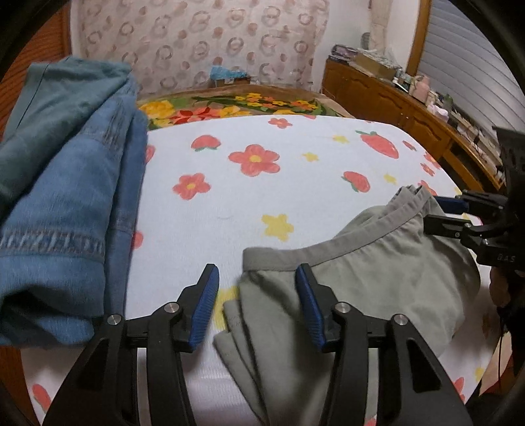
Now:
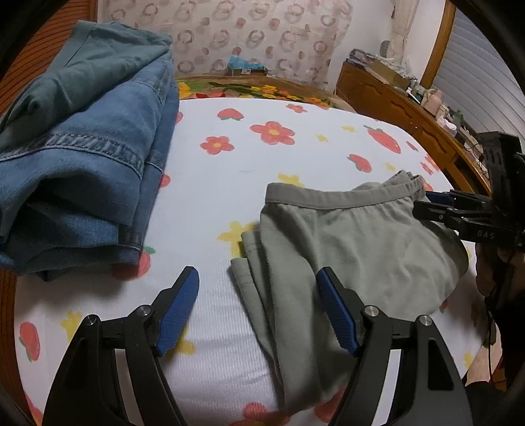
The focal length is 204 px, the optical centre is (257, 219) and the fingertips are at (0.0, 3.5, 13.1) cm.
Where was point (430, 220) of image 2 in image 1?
[445, 236]
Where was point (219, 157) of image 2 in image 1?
[194, 203]
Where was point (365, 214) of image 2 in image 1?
[363, 256]
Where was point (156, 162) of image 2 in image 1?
[122, 224]
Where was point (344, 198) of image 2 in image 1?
[331, 247]
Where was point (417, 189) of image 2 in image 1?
[424, 202]
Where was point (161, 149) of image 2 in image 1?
[127, 206]
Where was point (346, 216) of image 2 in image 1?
[338, 266]
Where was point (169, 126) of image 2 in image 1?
[135, 173]
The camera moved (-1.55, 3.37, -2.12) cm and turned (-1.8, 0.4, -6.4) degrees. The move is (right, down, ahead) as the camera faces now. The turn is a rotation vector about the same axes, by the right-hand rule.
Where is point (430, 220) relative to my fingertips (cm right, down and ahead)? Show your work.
In image 1: (445, 236)
Lens distortion: too large to triangulate
Depth by eye ~ 15.8 cm
Right of the camera ~ 18.5 cm
Down from the camera ~ 0.0 cm
From the fingertips = (right, down, depth) - fingertips = (18.5, 0.0, 15.8) - (0.0, 3.5, 13.1) = (18.5, -3.5, 2.7) cm
Between the fingers? no
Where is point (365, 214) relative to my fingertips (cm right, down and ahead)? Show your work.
In image 1: (363, 256)
Lens distortion: too large to triangulate
Depth by eye ~ 15.3 cm
Right of the camera ~ 9.1 cm
Down from the camera ~ -0.5 cm
From the fingertips = (right, down, depth) - fingertips = (9.1, -0.5, 15.3) - (0.0, 3.5, 13.1) = (9.1, -4.0, 2.2) cm
Between the fingers? no
